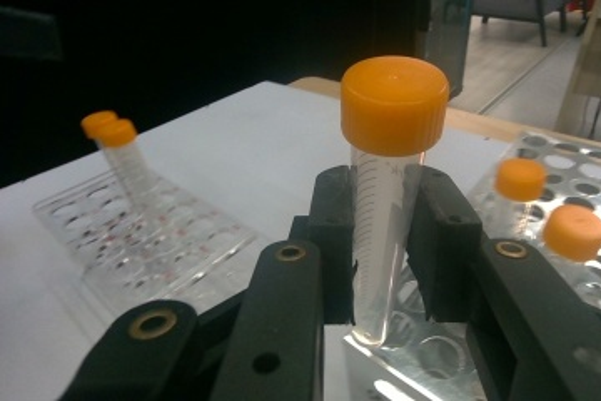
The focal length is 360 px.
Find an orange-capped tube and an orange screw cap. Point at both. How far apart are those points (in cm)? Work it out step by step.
Orange-capped tube: at (394, 87), depth ≈ 6.2 cm
Orange screw cap: at (520, 182), depth ≈ 15.8 cm
Difference across the image ≈ 6.7 cm
Depth difference = 15.8 - 6.2 = 9.6 cm
Distance = sqrt(difference across the image^2 + depth difference^2) = sqrt(6.7^2 + 9.6^2) = 11.7 cm
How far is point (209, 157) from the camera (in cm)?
44.1
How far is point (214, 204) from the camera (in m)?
0.367
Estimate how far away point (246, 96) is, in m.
0.594
